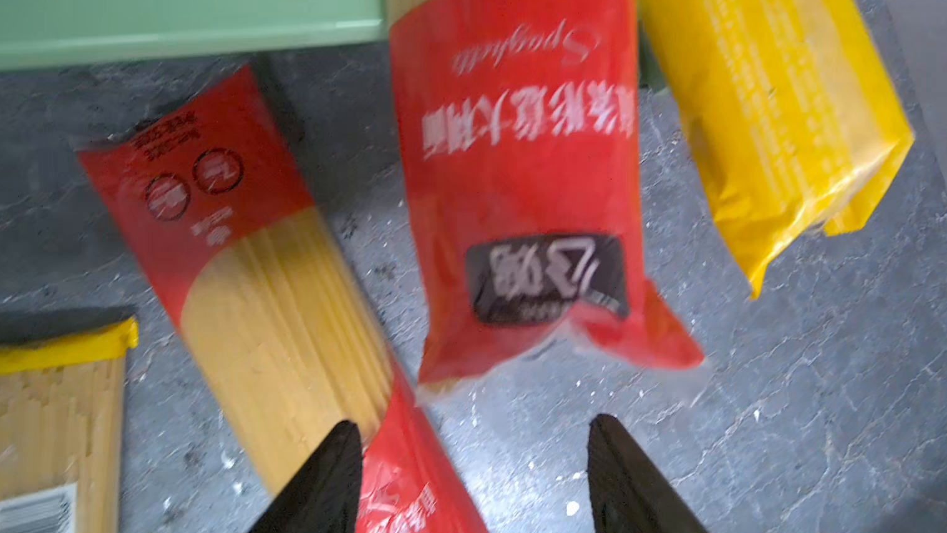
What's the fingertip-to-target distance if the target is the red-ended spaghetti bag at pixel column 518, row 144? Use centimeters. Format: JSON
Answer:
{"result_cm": 6.6}
